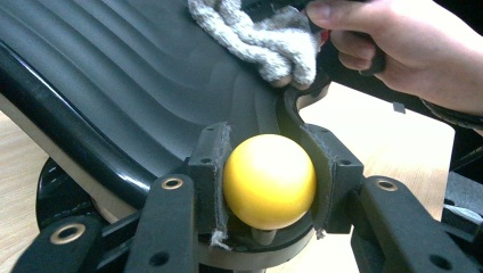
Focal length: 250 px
Set the gripper width for the yellow ball: how wide is it in mm? Roughly is fine.
34
Distance of the yellow ball from the lens in mm? Roughly is fine.
80
